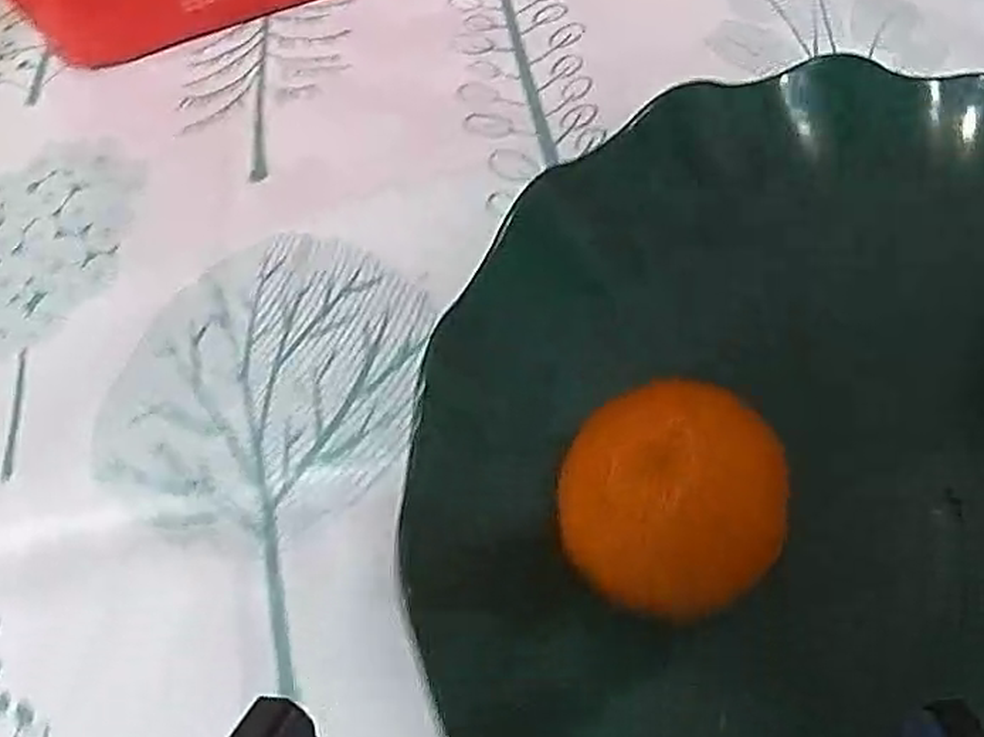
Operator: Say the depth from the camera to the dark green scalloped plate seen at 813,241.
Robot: 20.9 centimetres
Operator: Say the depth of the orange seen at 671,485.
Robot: 15.9 centimetres
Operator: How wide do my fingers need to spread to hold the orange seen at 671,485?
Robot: 4.4 centimetres
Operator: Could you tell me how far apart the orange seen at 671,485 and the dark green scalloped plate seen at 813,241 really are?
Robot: 8.9 centimetres
